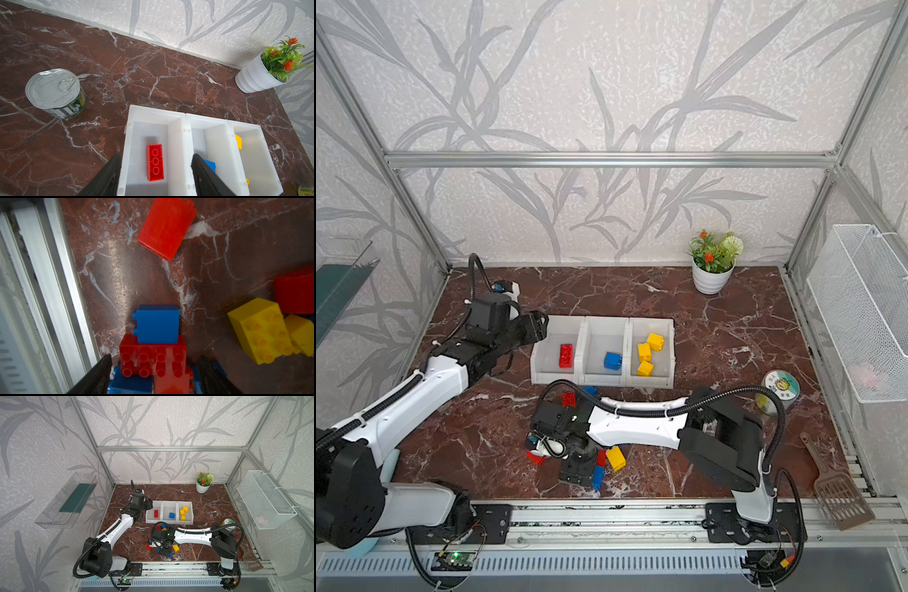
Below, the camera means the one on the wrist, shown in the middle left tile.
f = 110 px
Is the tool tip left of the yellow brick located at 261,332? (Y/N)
Y.
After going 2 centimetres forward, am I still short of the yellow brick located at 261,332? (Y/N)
N.
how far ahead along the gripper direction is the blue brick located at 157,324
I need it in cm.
1.8 centimetres.
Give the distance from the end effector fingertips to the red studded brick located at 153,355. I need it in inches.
0.4 inches.
